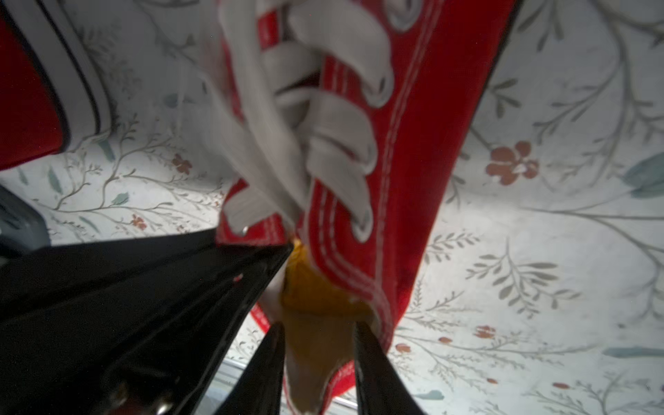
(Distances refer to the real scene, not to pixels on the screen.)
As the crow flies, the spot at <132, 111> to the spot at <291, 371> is 167mm.
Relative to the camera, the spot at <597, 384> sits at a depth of 138mm.
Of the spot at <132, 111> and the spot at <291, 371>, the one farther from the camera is the spot at <132, 111>.
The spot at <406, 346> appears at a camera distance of 174mm.
